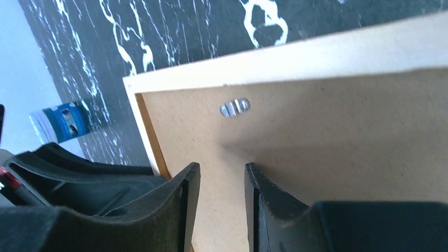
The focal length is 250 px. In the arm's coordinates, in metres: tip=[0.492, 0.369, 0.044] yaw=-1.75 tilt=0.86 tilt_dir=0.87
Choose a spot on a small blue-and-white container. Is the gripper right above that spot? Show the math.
Small blue-and-white container: pixel (57, 122)
Spot straight below the gripper: (238, 159)
Gap right in the picture ≈ -0.385 m
Gap up in the picture ≈ -0.083 m (measured in the arm's xy plane; from this camera angle, the point appears above the landing spot)
Picture right, in the arm's axes = (cos(yaw), sin(yaw)) = (cos(-1.75), sin(-1.75)) = (-0.178, -0.984)
Picture up, in the arm's axes = (-sin(yaw), cos(yaw)) = (0.984, -0.178)
Move = gap right · picture right + gap up · picture up = -0.385 · (-0.178, -0.984) + (-0.083) · (0.984, -0.178) = (-0.013, 0.394) m
Goal = tip + move = (0.492, 0.369) + (-0.013, 0.394) = (0.479, 0.763) m
Length of the move = √((-0.013)² + 0.394²) = 0.394 m
Lined up (within 0.02 m)? 0.394 ≥ 0.02, so no
